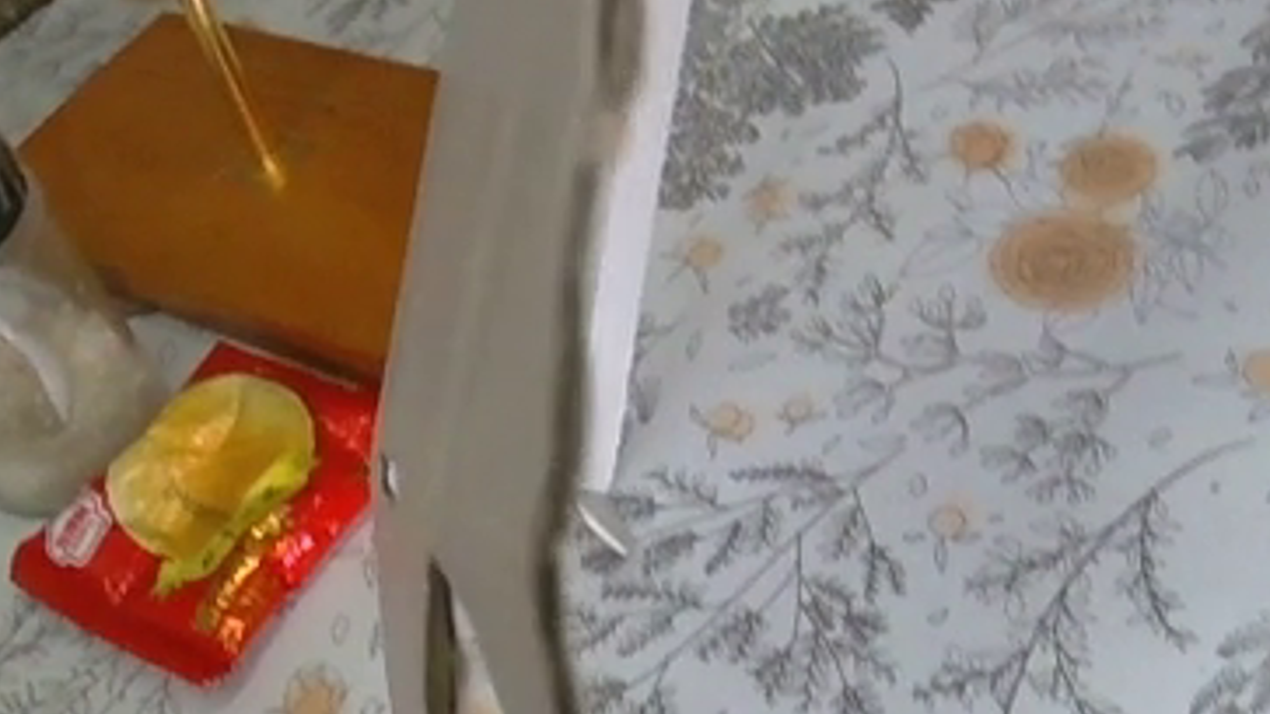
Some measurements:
How long does the red snack bag measure from end to end? 95 millimetres
Find the distance between the red snack bag and the camera. 370 millimetres
